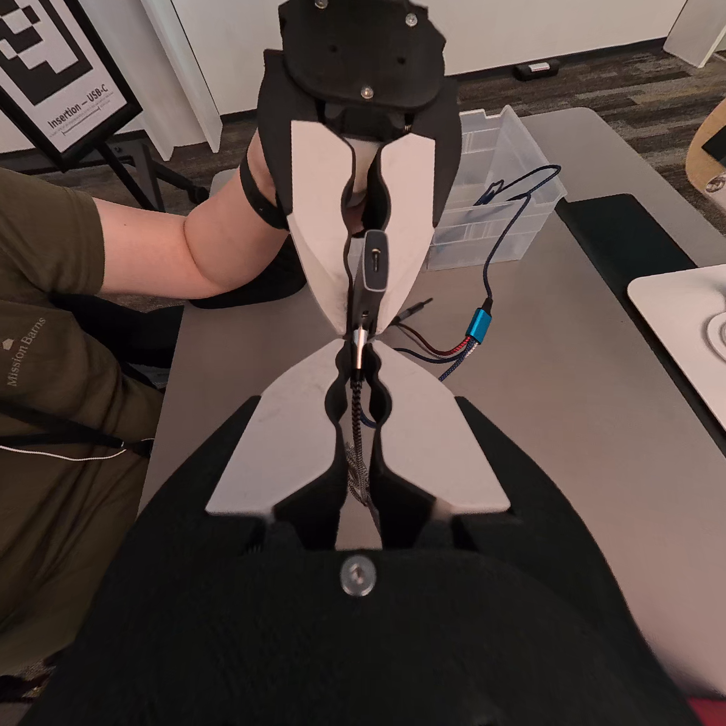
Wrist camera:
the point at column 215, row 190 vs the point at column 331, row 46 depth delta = 45.7 cm
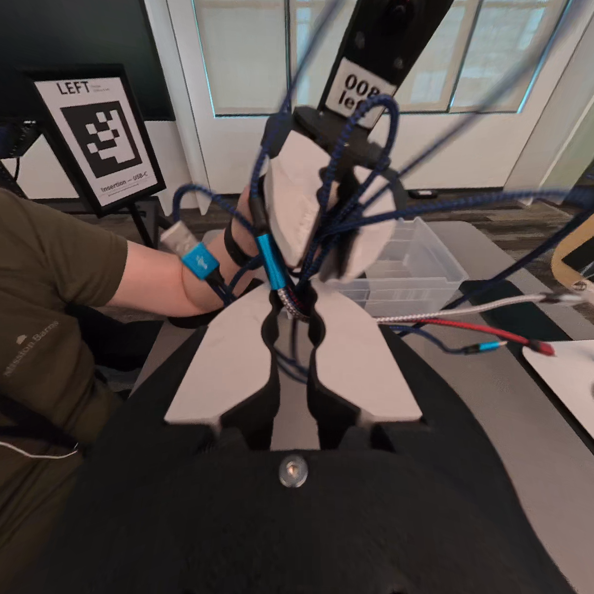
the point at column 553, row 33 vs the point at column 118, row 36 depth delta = 116.5 cm
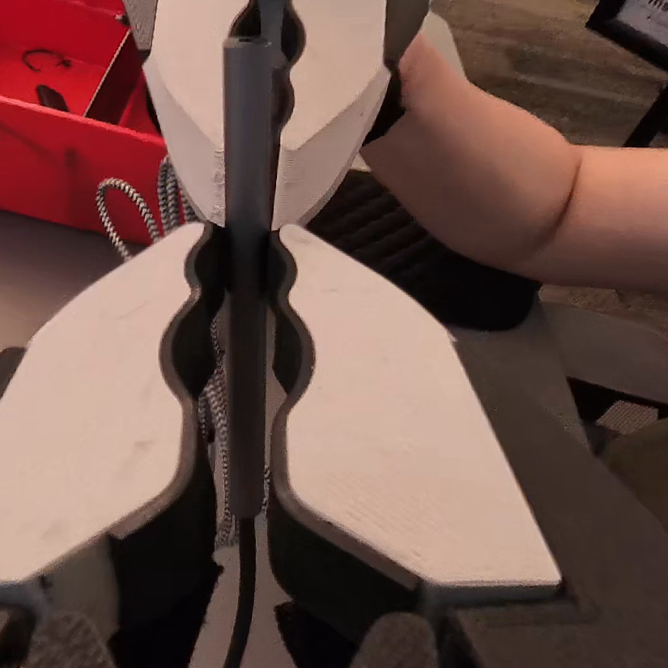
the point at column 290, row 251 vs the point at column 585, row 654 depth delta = 5.0 cm
